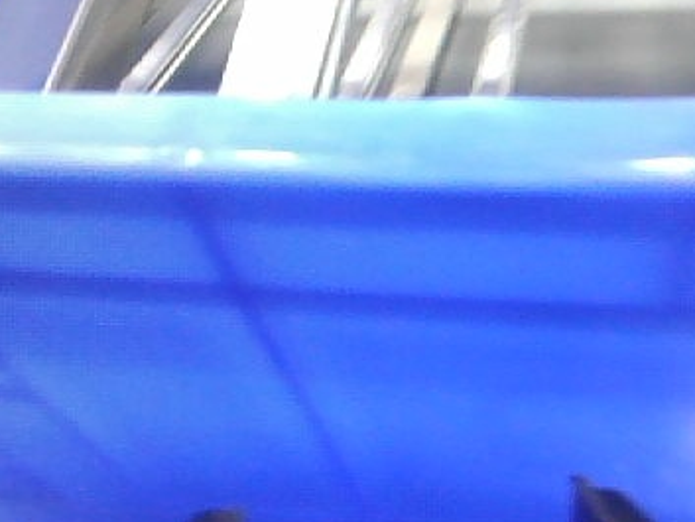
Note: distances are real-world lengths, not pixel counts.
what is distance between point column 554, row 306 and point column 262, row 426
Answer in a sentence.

I'd say 8.1 cm.

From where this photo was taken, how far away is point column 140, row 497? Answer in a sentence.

I'd say 25.6 cm.

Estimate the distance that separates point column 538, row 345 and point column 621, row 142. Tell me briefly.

Around 4.4 cm, point to point.

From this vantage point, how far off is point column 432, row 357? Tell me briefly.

Close to 16.1 cm.

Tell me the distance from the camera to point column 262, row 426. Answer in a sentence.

The depth is 20.0 cm.

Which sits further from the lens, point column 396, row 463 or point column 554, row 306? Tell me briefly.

Point column 396, row 463, I'd say.

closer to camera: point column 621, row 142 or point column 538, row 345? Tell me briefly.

Should be point column 621, row 142.

